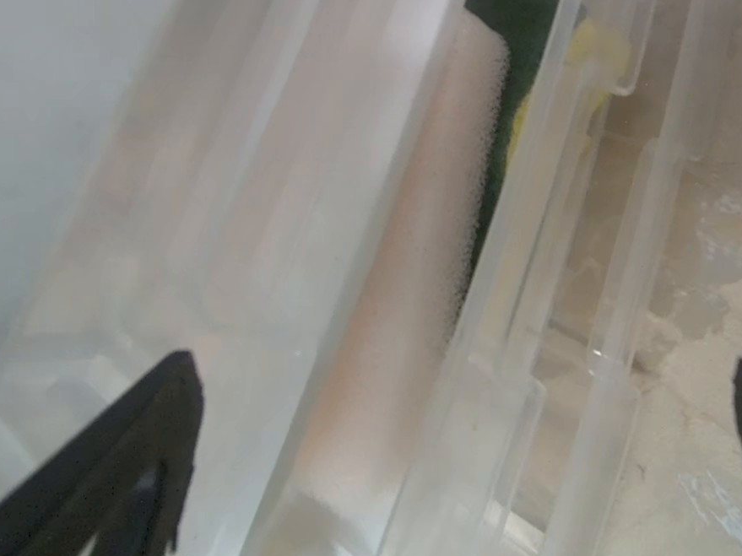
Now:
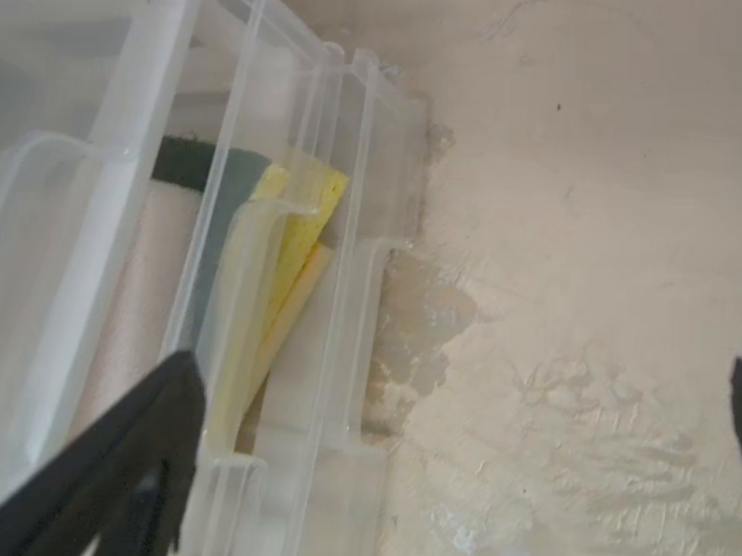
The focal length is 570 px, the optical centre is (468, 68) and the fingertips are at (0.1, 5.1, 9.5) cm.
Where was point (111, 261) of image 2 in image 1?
[418, 99]
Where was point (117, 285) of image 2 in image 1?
[421, 132]
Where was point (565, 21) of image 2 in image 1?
out of view
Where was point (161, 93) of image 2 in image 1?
out of view
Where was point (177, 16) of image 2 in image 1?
out of view
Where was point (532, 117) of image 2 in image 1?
out of view
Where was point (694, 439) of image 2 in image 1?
out of view
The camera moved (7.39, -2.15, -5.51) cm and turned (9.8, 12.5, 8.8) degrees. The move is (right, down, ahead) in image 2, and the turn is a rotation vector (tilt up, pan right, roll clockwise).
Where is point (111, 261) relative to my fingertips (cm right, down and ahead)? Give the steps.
In image 1: (418, 99)
Lens distortion: small
With the camera's turn undone = (418, 99) rotated by (-9.8, -12.5, -8.8) degrees = (299, 220)
Disparity in x = 299 - 111 = 188 px
Pixels from centre = 299 - 468 = -169 px
Depth = (focal length * move right - pixels from centre * move ahead) / disparity = (570 * 7.39 - (-169) * (-5.51)) / 188 = (4212.3 - 931.19) / 188 = 3281.11 / 188 = 17.5 cm
Right of the camera ~ -11.0 cm
Down from the camera ~ 5.5 cm
From the fingertips = (right, down, depth) - fingertips = (-11.0, 5.5, 17.5) - (0.1, 5.1, 9.5) = (-11.1, 0.4, 8.0) cm
Between the fingers? no
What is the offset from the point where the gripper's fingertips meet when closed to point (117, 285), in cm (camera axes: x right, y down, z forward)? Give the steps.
In image 1: (421, 132)
Lens distortion: small
With the camera's turn undone = (421, 132) rotated by (-9.8, -12.5, -8.8) degrees = (307, 256)
Disparity in x = 307 - 117 = 190 px
Pixels from centre = 307 - 468 = -161 px
Depth = (focal length * move right - pixels from centre * move ahead) / disparity = (570 * 7.39 - (-161) * (-5.51)) / 190 = (4212.3 - 887.11) / 190 = 3325.19 / 190 = 17.5 cm
Right of the camera ~ -10.8 cm
Down from the camera ~ 6.2 cm
From the fingertips = (right, down, depth) - fingertips = (-10.8, 6.2, 17.5) - (0.1, 5.1, 9.5) = (-10.9, 1.1, 8.0) cm
Between the fingers? no
